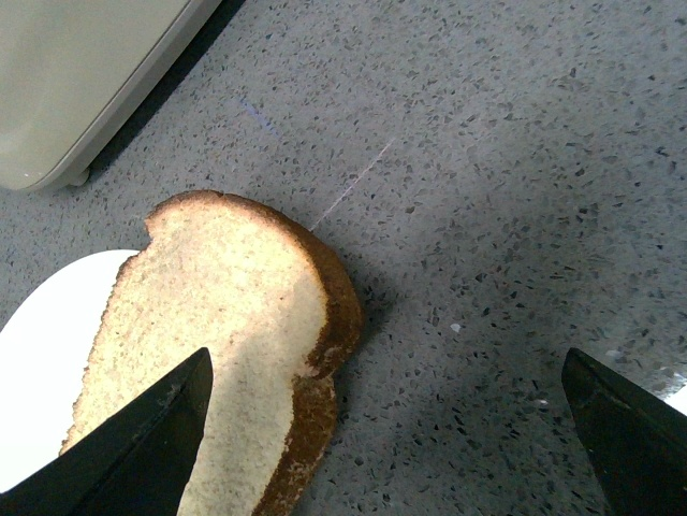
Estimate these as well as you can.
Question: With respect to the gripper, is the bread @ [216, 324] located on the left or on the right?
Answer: The bread @ [216, 324] is positioned to the gripper's left.

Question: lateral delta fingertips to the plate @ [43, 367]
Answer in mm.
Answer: In the left-right direction, the plate @ [43, 367] is displaced from the claw by 158 mm to the left.

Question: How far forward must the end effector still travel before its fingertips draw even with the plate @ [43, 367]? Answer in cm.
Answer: Along where the gripper points, the separation between its tips and the plate @ [43, 367] is 8.0 cm.

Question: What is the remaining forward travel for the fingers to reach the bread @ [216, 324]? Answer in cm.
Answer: The approach-axis offset between the TCP and the bread @ [216, 324] is 2.8 cm.

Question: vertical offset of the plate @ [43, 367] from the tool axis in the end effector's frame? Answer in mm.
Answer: The TCP, moving up or down in the gripper frame to center on the plate @ [43, 367], needs to go 81 mm down.

